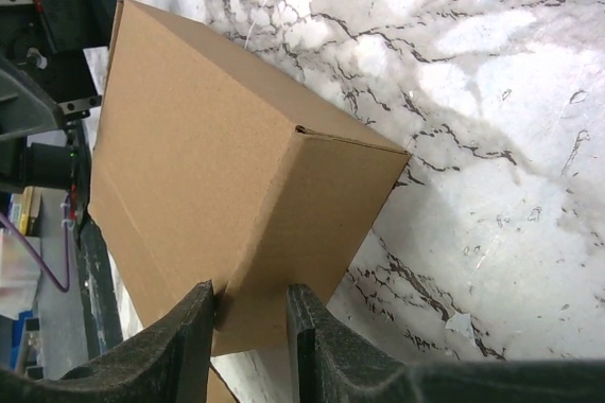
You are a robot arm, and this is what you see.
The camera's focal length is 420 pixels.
To line the gripper up with the box at pixel (234,179), it needs to move 0.5 cm to the left.
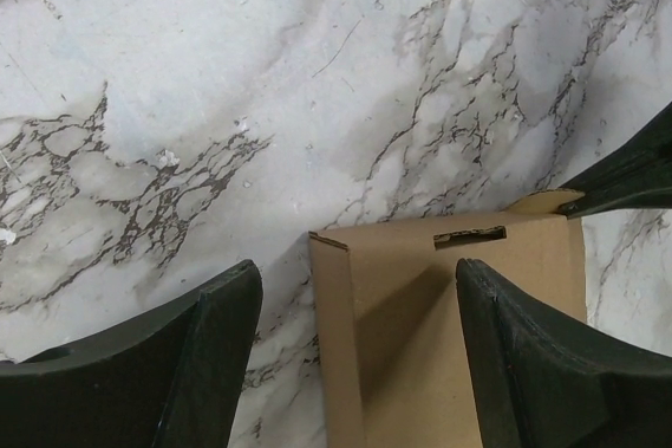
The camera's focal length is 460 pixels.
To line the gripper up with the box at pixel (398,395), it needs to move 1.3 cm to the right.
